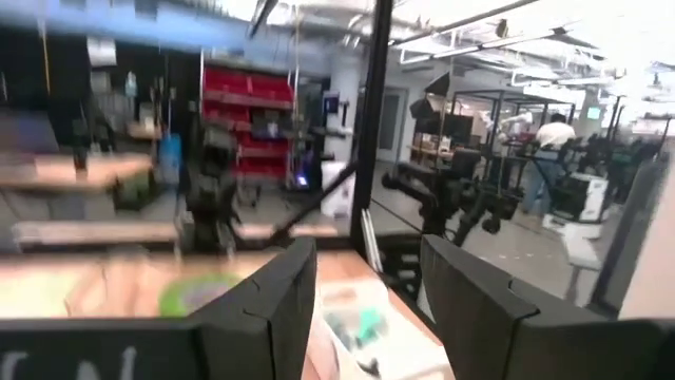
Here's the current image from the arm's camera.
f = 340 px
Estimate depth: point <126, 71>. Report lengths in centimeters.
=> 426.7 cm
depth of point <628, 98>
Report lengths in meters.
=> 4.006 m
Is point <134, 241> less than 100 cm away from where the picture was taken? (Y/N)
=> Y
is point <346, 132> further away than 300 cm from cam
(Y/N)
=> Y
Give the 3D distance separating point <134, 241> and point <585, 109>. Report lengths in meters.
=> 5.165 m
